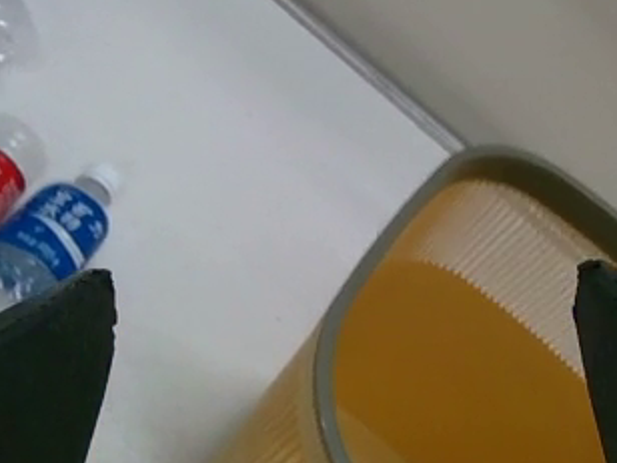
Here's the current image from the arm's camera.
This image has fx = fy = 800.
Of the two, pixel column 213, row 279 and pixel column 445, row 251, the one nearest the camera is pixel column 445, row 251.
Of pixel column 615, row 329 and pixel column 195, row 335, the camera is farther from pixel column 195, row 335.
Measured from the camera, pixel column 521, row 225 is 47 centimetres away.
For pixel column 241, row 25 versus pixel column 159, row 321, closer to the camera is pixel column 159, row 321.
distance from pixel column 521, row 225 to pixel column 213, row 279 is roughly 30 centimetres
